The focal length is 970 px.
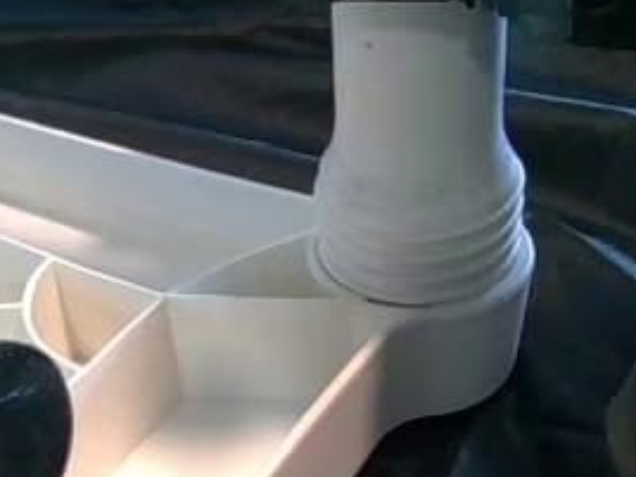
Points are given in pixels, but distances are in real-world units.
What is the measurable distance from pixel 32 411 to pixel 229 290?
14.4 cm

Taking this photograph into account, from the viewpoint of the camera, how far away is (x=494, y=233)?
213mm

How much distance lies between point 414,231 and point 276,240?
51 millimetres

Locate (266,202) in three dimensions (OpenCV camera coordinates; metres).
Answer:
(-0.014, -0.009, 0.250)

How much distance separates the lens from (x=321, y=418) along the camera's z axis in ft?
0.615

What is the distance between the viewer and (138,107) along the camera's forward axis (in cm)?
36.9

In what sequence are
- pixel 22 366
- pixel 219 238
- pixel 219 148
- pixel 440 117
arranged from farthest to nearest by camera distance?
pixel 219 148 > pixel 219 238 > pixel 440 117 > pixel 22 366

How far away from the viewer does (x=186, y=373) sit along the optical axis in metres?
0.224

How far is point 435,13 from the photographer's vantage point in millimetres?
181

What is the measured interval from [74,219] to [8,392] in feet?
0.702

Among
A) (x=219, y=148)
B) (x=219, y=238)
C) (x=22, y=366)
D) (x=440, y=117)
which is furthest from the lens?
(x=219, y=148)

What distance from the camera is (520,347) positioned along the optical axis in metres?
0.239

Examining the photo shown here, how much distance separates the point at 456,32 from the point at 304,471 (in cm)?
9.0

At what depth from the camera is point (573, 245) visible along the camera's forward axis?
0.891ft

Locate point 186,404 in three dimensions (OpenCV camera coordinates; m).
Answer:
(-0.032, 0.040, 0.224)

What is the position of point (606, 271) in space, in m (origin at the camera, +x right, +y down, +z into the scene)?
(0.077, 0.009, 0.260)

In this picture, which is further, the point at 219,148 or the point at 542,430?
the point at 219,148

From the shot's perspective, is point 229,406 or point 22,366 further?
point 229,406

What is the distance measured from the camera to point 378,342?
208 mm

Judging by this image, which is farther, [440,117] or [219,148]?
[219,148]

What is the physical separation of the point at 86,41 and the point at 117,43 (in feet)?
0.054

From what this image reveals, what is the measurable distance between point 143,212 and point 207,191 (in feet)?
0.089

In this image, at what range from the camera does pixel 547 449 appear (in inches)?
8.36
